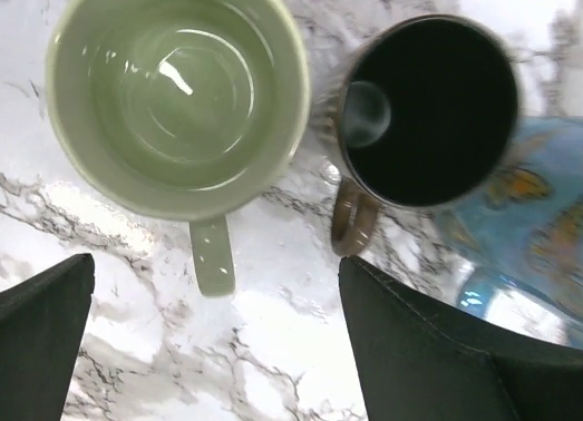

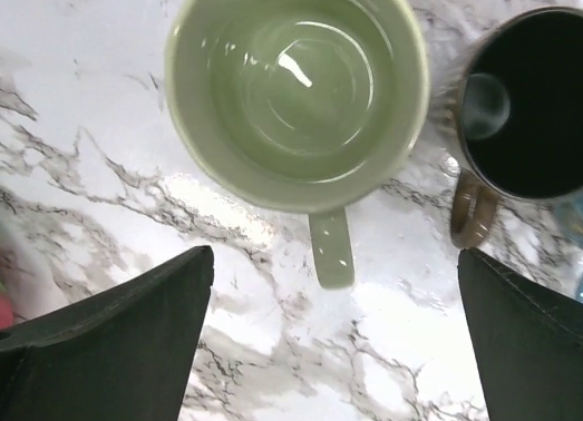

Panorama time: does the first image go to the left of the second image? No.
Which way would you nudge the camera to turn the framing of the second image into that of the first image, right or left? Right.
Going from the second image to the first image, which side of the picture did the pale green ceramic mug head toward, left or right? Left.
